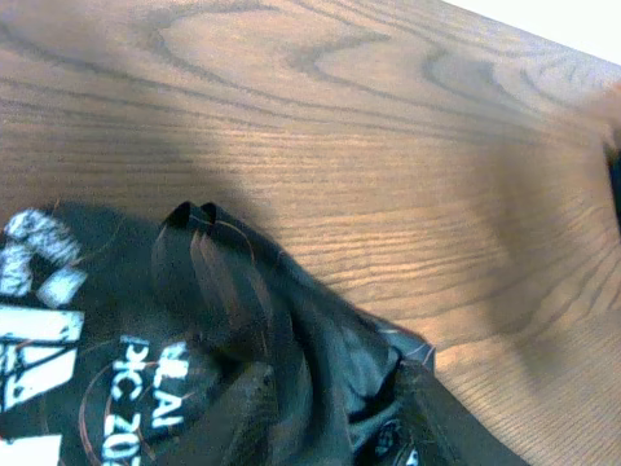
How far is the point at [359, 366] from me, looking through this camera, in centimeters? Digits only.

21.8

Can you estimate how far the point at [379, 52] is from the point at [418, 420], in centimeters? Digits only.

33.9

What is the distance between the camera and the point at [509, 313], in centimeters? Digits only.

35.5

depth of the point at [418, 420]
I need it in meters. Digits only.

0.076

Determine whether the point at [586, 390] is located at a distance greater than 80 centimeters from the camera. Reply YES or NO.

NO

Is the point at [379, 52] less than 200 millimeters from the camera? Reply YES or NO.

NO

